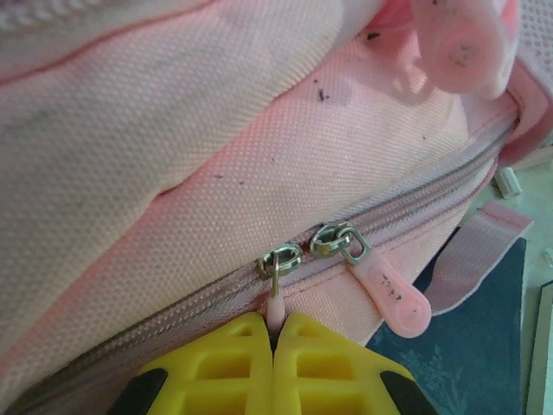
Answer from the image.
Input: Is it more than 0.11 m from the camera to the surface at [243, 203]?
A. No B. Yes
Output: A
